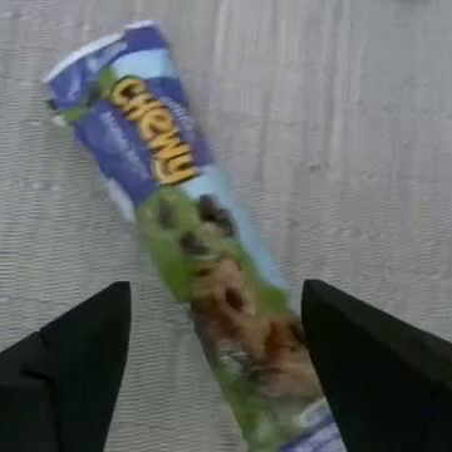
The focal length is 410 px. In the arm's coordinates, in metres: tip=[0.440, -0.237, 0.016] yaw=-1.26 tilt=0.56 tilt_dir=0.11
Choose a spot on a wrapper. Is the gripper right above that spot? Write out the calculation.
Wrapper: pixel (117, 94)
Where the gripper would land: (220, 301)
Error right in the picture ≈ -0.029 m
Error up in the picture ≈ 0.058 m
Picture right, in the arm's axes = (cos(yaw), sin(yaw)) = (cos(-1.26), sin(-1.26)) = (0.306, -0.952)
Picture up, in the arm's axes = (-sin(yaw), cos(yaw)) = (0.952, 0.306)
Move = error right · picture right + error up · picture up = -0.029 · (0.306, -0.952) + 0.058 · (0.952, 0.306) = (0.046, 0.045) m
Goal = tip + move = (0.440, -0.237) + (0.046, 0.045) = (0.486, -0.192) m
Length of the move = √(0.046² + 0.045²) = 0.064 m
Lined up (within 0.02 m)? 0.064 ≥ 0.02, so no
